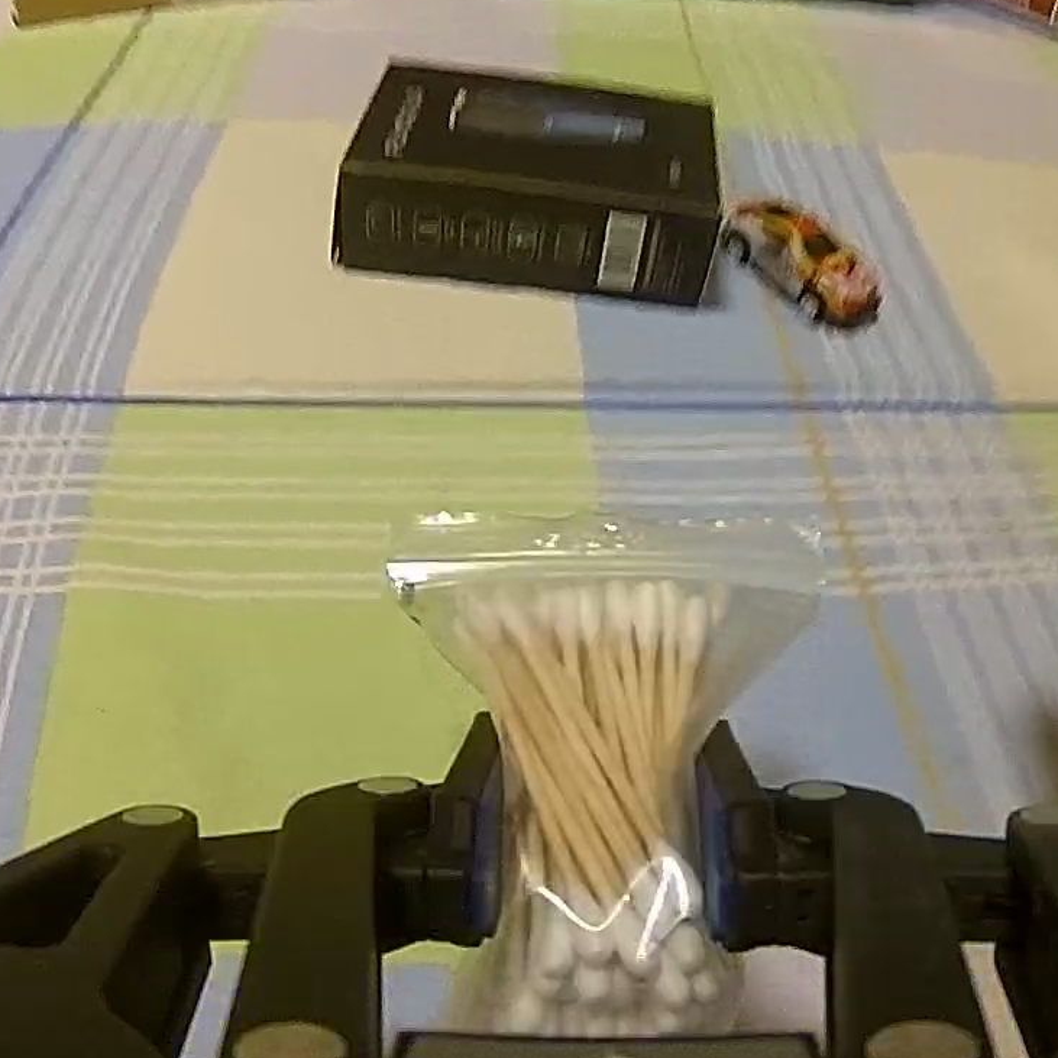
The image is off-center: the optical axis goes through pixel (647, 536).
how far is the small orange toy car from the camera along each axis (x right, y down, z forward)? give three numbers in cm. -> [6.0, -9.0, 38.2]
